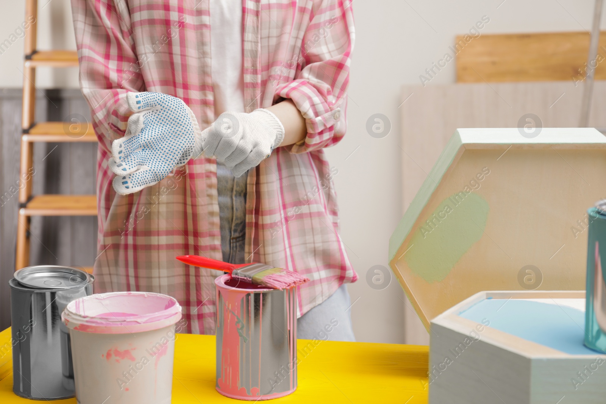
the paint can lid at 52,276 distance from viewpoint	35.1 inches.
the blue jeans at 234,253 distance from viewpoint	49.3 inches.
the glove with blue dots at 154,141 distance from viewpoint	39.8 inches.
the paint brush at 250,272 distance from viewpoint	34.0 inches.
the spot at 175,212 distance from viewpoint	49.3 inches.
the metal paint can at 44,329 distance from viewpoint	33.7 inches.
